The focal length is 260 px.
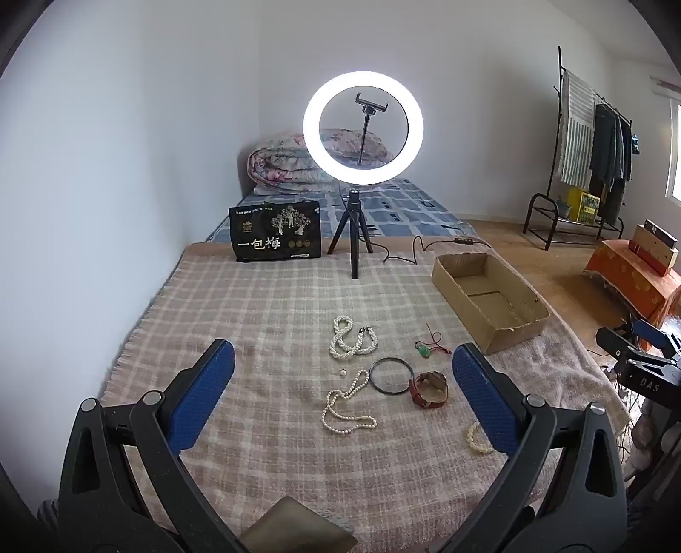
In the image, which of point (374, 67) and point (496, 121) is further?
point (496, 121)

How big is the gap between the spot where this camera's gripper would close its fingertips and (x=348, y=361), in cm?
29.6

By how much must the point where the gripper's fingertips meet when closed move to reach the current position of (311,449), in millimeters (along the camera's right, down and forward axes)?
(-38, 194, 143)

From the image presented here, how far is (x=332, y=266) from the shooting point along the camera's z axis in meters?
0.658

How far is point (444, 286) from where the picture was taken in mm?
540

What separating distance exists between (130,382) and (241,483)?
0.872 feet

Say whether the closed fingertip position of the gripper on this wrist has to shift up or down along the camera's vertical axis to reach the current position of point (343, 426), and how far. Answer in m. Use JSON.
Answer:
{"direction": "down", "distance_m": 0.176}

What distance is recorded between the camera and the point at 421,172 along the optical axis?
70.17 inches

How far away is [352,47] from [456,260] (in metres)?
1.609

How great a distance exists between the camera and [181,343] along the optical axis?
402 mm

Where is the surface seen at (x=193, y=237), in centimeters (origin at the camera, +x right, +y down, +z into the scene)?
(-47.4, -10.0, 74.4)

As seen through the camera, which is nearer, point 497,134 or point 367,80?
point 367,80

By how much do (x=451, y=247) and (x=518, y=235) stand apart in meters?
1.507

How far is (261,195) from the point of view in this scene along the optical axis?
127.6 centimetres

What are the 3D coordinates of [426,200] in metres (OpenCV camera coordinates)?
(0.449, -0.358, 1.299)

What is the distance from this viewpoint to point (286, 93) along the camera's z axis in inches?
55.86

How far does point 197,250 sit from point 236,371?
46.3 cm

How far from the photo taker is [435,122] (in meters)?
1.583

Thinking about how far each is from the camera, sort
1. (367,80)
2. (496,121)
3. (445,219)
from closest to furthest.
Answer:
1. (367,80)
2. (445,219)
3. (496,121)

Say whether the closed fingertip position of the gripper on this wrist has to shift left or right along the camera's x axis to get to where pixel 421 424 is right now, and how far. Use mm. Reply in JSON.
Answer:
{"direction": "right", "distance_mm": 110}

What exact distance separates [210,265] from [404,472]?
25.13 inches

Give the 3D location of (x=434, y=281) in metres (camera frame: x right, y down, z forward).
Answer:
(0.219, 0.031, 0.588)

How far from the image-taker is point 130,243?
42.4cm

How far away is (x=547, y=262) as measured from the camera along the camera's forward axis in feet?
4.582

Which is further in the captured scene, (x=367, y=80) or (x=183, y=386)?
(x=367, y=80)

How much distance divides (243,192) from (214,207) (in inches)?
16.61

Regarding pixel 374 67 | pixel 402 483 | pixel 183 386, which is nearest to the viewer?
pixel 183 386
